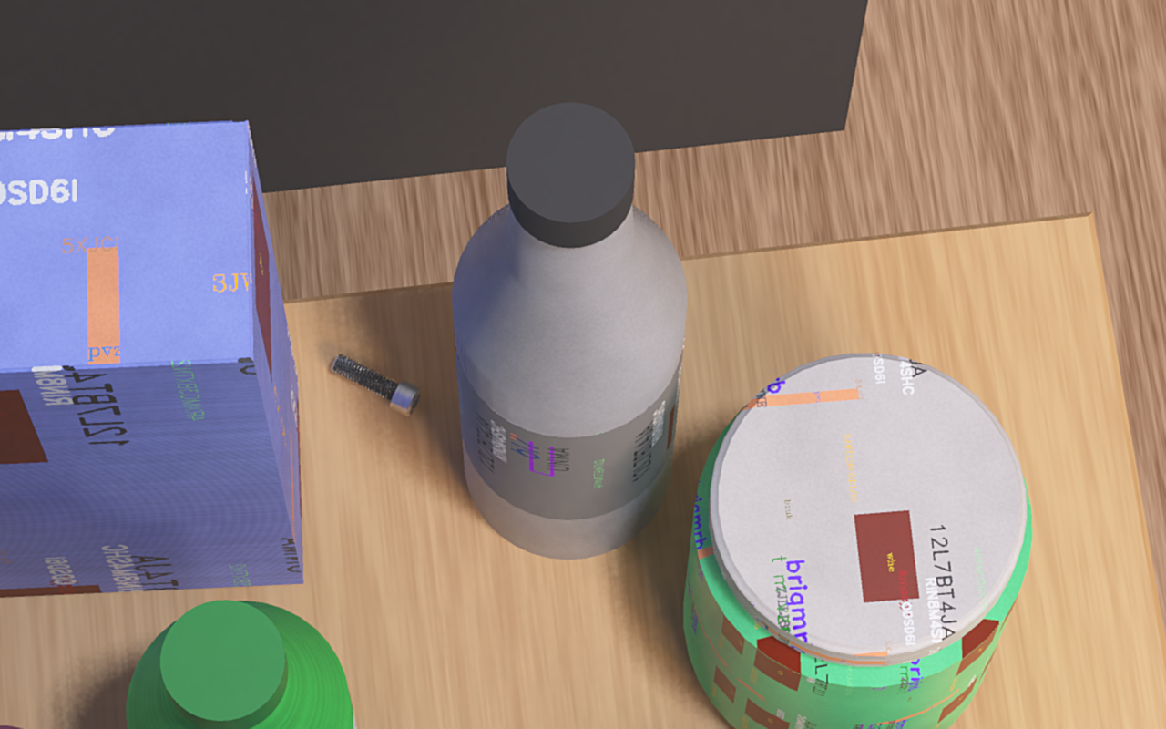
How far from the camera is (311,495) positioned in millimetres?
1136

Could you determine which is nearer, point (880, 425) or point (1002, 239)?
point (880, 425)

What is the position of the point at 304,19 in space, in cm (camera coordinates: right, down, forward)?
(-11.7, -14.5, 166.8)

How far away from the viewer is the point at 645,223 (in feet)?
3.260

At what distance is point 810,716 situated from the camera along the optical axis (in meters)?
1.054

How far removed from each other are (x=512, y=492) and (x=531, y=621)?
57mm

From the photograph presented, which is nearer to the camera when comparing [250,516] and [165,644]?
[165,644]

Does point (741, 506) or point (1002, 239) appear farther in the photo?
point (1002, 239)

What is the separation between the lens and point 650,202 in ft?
6.065

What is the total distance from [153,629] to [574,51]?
65.7 cm

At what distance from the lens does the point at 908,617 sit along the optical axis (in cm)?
100.2

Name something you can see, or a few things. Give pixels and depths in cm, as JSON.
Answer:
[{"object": "jar", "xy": [854, 549], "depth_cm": 100.8}, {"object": "bolt", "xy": [380, 385], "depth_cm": 114.0}]

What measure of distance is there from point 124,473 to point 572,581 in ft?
0.530

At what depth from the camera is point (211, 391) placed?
3.153ft

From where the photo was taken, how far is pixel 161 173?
3.135ft

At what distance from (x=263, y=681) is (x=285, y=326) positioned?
0.163 m

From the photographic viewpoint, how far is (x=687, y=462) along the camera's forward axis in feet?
3.741

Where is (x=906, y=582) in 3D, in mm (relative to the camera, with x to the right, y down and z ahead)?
(82, 55, 1005)
